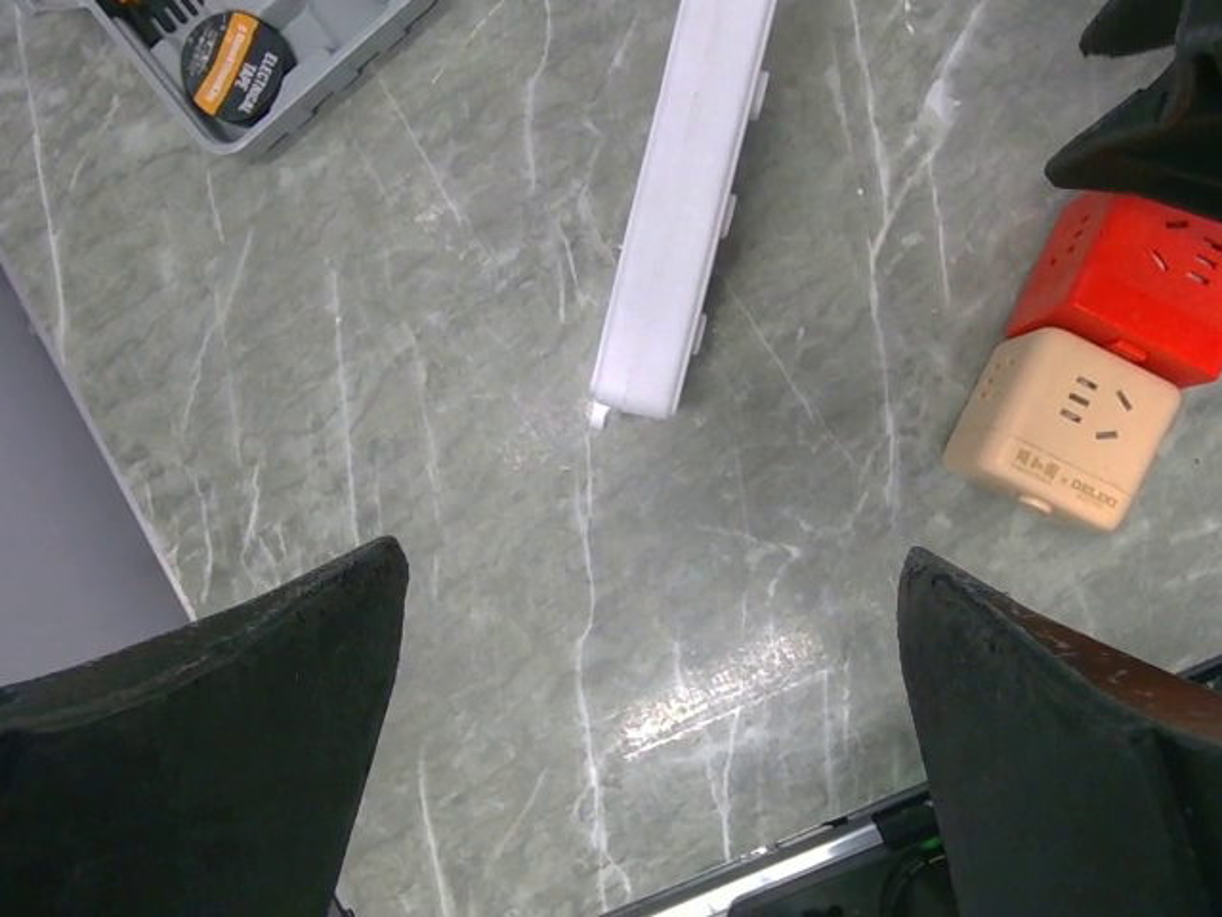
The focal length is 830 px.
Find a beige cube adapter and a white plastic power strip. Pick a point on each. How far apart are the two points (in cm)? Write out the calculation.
Beige cube adapter: at (1066, 415), depth ≈ 28.7 cm
White plastic power strip: at (713, 86), depth ≈ 26.3 cm
Gap in the image plane ≈ 16.2 cm
Depth gap = 28.7 − 26.3 = 2.4 cm
Distance = √(gap in the image plane² + depth gap²) = √(16.2² + 2.4²) = 16.4 cm
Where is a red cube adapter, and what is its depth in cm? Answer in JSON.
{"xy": [1144, 281], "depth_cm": 27.6}
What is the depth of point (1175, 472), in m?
0.34
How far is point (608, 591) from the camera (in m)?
0.36
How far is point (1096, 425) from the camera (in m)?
0.29
